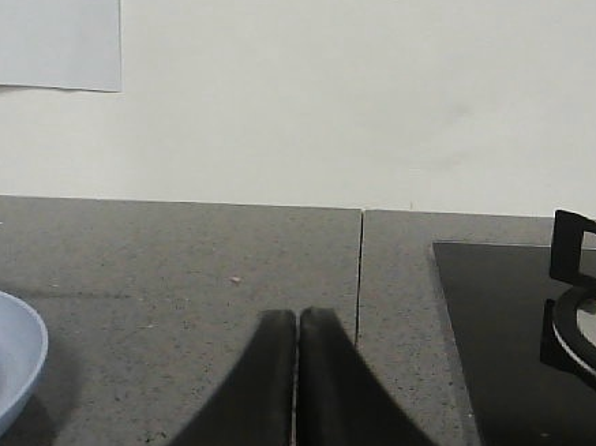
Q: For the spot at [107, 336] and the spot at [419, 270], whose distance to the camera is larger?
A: The spot at [419, 270], it's more distant.
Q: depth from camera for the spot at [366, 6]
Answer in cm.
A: Approximately 60.7 centimetres.
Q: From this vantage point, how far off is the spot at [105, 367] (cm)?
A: I'd say 38.2 centimetres.
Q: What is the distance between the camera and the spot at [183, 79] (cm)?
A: It's about 64.7 centimetres away.
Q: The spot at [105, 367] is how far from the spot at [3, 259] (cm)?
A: Best guess: 20.6 centimetres.
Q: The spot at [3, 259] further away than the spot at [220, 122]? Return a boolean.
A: false
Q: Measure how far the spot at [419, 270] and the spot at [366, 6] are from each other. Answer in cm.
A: About 25.2 centimetres apart.
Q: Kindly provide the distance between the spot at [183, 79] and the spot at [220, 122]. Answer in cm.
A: That's roughly 5.4 centimetres.
